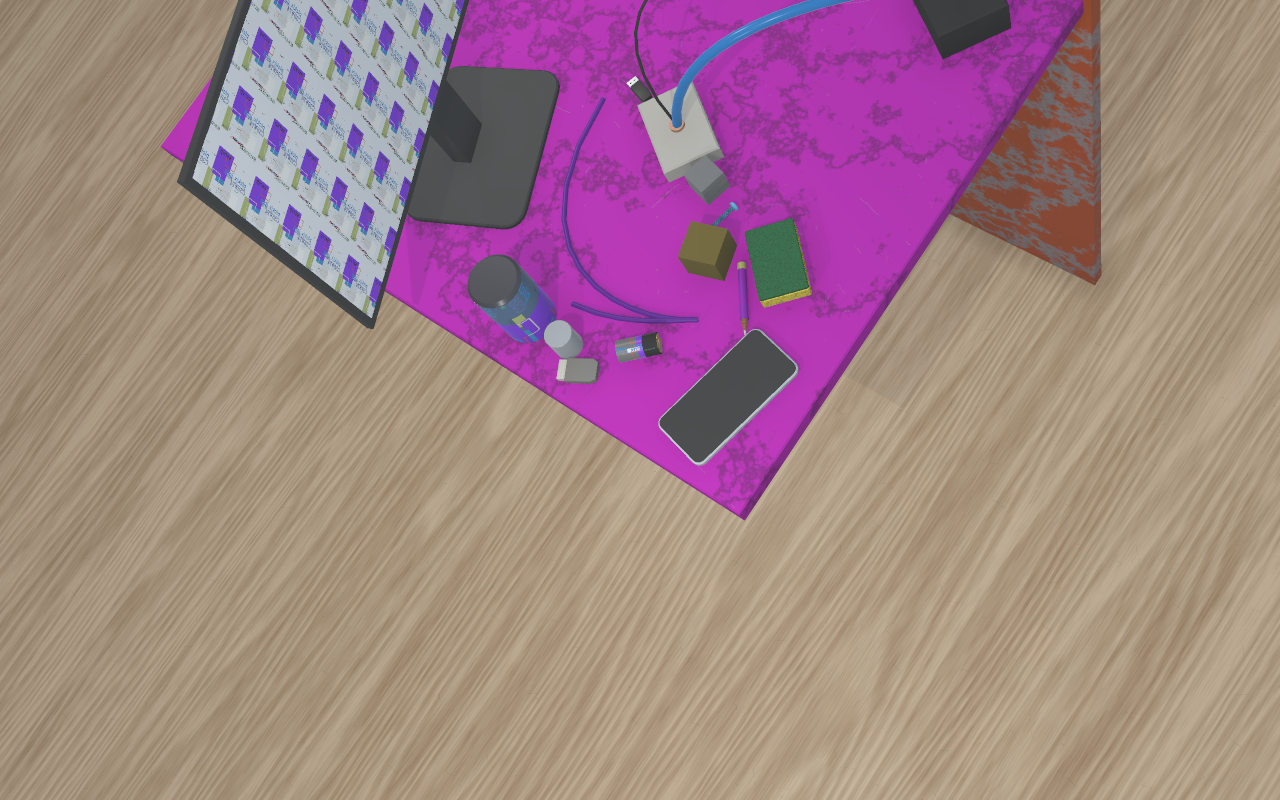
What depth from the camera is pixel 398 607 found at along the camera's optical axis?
259.9cm

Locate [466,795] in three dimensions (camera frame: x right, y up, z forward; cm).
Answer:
(-29.7, -67.7, 245.0)

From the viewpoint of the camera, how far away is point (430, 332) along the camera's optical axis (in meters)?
2.76

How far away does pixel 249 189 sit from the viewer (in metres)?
1.38

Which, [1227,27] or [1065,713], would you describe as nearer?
[1065,713]

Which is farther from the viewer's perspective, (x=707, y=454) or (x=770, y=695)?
(x=770, y=695)

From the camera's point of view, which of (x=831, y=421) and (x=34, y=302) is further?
(x=34, y=302)

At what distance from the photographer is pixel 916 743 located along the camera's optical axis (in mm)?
2259

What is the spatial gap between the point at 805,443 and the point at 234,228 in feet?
4.31

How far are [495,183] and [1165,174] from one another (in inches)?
49.31

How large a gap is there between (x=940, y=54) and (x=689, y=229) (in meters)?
0.36

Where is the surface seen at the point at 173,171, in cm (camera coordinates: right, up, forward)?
(-100.4, 49.2, 308.1)

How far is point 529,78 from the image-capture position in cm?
182.8

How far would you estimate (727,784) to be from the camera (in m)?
2.33

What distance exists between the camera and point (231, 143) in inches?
53.04

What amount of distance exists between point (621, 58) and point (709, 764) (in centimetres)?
116.8

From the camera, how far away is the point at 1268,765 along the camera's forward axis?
2103 mm
